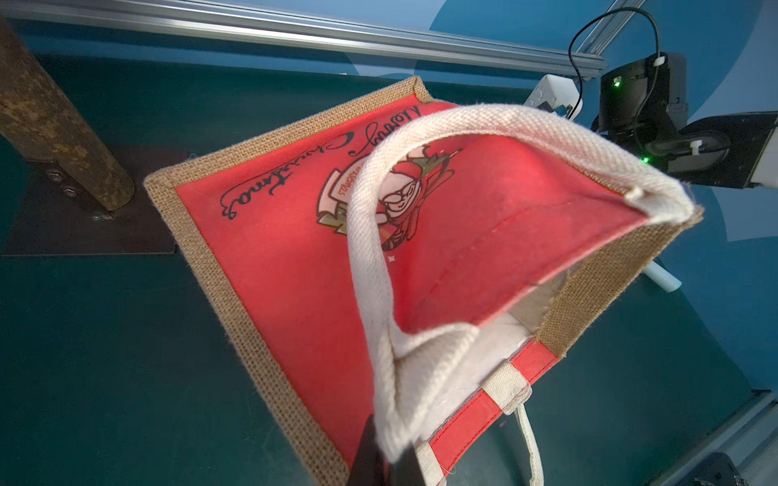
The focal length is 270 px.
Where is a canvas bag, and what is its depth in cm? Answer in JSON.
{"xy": [514, 221], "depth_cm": 8.3}
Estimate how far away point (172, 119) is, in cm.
36.1
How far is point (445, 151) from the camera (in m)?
0.116
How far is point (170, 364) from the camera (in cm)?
26.1
